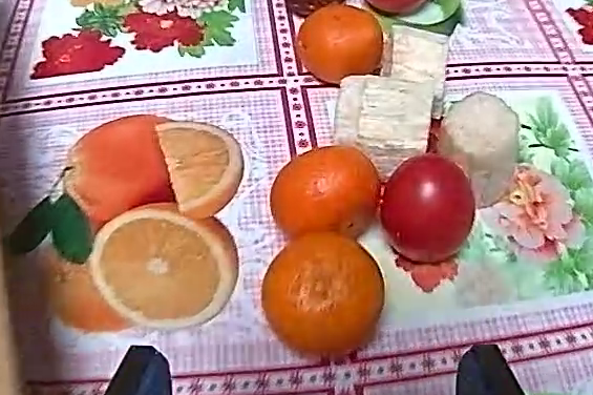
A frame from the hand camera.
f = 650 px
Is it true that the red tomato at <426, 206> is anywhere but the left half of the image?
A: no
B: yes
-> B
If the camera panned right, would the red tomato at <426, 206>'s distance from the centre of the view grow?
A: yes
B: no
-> B
